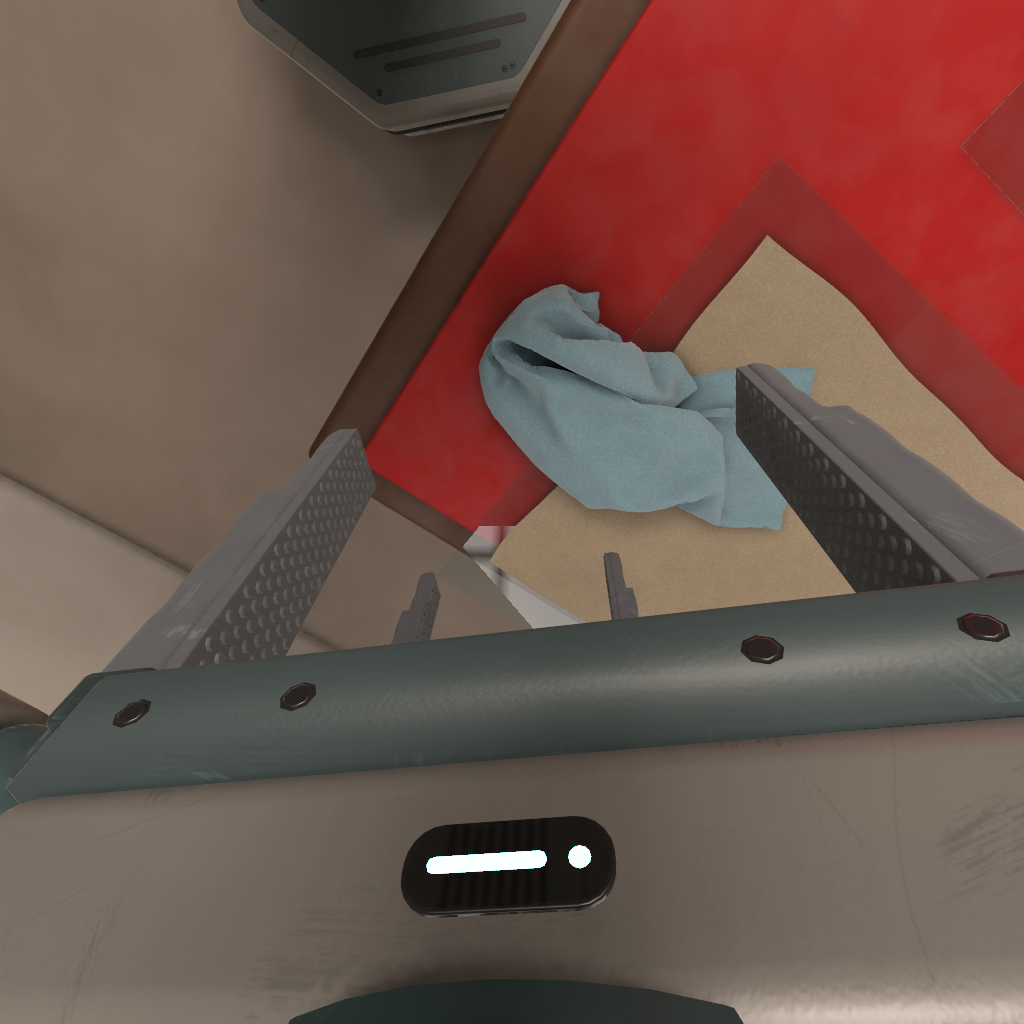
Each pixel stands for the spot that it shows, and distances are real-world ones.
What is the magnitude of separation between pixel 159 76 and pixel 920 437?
1.37 m

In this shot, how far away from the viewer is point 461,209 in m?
0.52

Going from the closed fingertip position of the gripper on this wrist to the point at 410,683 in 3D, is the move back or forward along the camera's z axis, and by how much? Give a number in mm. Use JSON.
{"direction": "back", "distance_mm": 130}

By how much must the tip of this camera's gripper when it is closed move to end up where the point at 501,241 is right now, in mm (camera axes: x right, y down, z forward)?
(-21, -212, 319)

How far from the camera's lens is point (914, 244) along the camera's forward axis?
509mm

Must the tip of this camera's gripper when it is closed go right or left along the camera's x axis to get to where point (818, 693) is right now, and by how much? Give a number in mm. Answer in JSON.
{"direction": "right", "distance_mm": 21}

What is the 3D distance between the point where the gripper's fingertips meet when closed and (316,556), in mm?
88

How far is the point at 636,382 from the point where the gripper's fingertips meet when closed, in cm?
33.5

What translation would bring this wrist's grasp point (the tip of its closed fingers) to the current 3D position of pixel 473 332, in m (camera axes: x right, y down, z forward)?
(-0.048, -0.143, 0.360)

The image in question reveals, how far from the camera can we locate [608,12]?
1.473 ft

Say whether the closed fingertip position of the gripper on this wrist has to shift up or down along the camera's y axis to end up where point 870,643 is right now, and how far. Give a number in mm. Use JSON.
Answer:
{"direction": "down", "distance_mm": 43}

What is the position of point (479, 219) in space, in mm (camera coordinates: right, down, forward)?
(-29, -259, 524)

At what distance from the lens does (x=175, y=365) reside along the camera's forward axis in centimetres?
135.8

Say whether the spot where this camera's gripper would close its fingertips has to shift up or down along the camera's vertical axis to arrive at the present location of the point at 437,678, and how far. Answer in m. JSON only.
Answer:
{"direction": "down", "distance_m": 0.050}

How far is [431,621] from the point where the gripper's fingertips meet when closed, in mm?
256

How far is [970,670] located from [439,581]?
159.3 centimetres

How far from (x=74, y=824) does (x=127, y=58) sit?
58.05 inches

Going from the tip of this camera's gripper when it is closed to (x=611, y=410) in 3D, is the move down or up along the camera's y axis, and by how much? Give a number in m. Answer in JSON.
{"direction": "up", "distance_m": 0.064}

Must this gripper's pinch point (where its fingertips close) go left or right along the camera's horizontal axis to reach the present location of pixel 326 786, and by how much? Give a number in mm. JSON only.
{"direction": "left", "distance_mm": 31}

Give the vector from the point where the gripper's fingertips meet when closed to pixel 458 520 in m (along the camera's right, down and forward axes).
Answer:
(-0.072, 0.038, 0.466)
